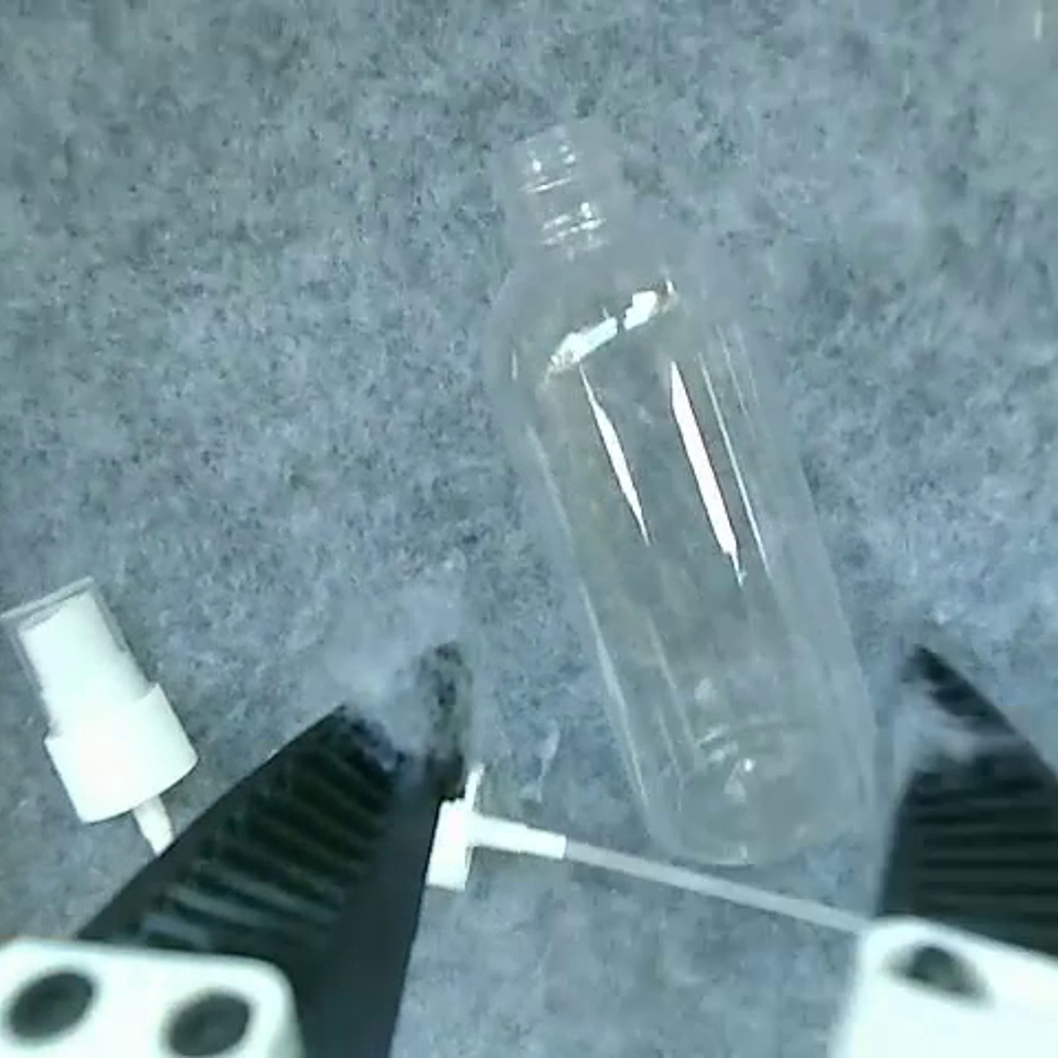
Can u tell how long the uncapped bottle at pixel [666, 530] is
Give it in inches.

Somewhere around 5.5 in.

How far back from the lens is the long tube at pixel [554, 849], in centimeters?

The depth is 19.7 cm.

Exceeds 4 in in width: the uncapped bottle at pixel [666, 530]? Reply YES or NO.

NO

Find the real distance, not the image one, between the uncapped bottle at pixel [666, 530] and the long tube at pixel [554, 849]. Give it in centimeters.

I'd say 6.9 cm.

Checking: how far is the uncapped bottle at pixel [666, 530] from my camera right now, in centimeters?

The camera is 17.7 cm from the uncapped bottle at pixel [666, 530].

